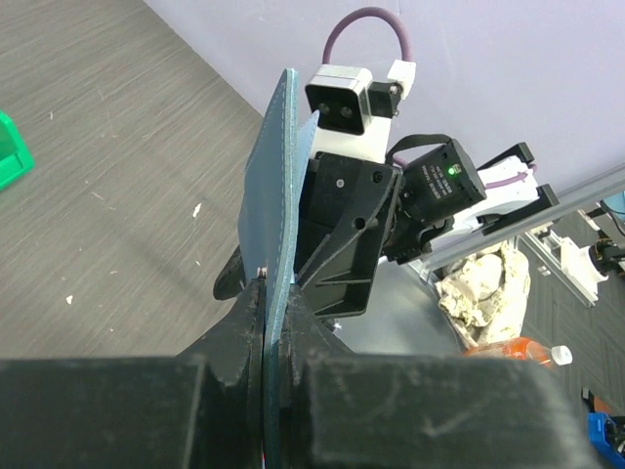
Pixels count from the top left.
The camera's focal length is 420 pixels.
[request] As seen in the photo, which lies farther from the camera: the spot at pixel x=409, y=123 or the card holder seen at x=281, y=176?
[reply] the spot at pixel x=409, y=123
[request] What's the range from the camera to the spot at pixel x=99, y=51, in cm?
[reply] roughly 66.6 cm
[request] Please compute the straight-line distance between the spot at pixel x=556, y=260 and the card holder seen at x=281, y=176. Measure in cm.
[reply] roughly 145.3 cm
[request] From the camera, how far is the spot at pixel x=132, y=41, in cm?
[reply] roughly 71.6 cm
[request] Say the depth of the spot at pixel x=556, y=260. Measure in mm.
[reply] roughly 1347 mm
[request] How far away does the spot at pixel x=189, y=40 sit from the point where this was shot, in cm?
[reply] roughly 79.8 cm
